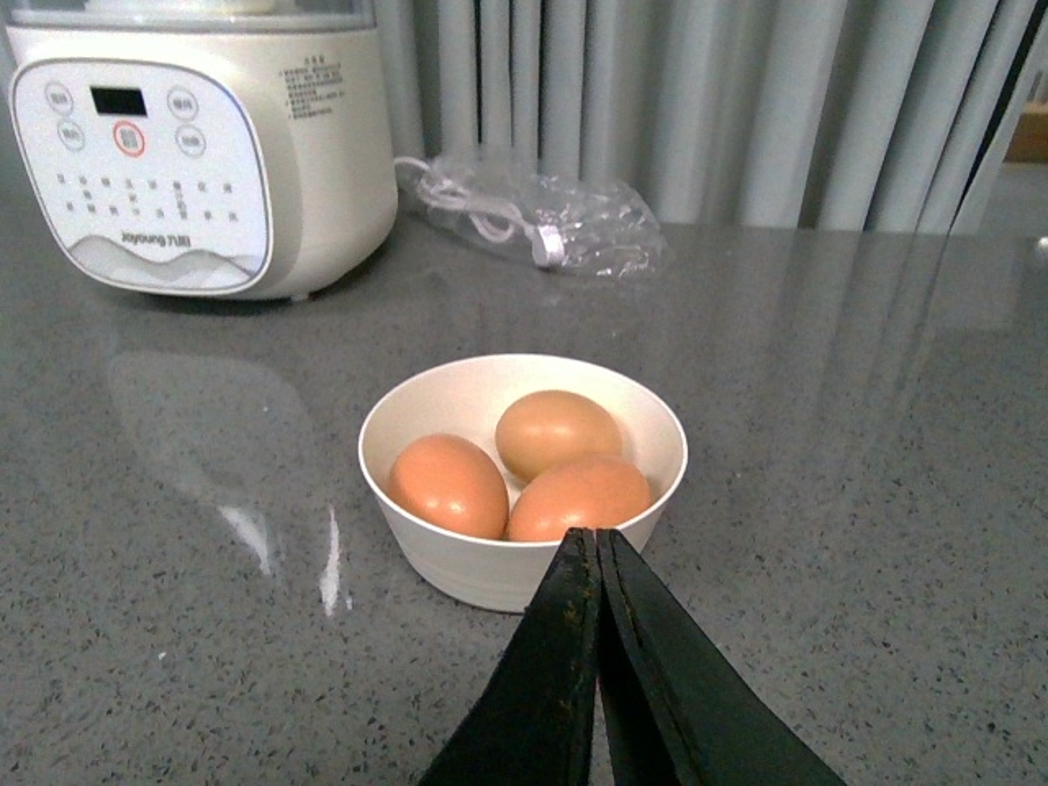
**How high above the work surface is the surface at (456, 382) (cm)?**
It's 4.3 cm up.

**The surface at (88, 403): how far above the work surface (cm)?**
Its height is 0.0 cm.

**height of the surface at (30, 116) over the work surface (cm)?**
It's 12.4 cm up.

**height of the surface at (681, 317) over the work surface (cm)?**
It's 0.0 cm up.

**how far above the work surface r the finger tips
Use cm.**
The tips are 11.1 cm up.

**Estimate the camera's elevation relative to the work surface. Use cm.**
The camera is at 18.2 cm.

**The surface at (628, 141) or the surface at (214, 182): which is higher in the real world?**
The surface at (214, 182) is higher.

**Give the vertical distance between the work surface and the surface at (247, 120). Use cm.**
Its height is 12.6 cm.

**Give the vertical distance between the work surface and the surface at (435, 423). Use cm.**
It's 3.1 cm up.

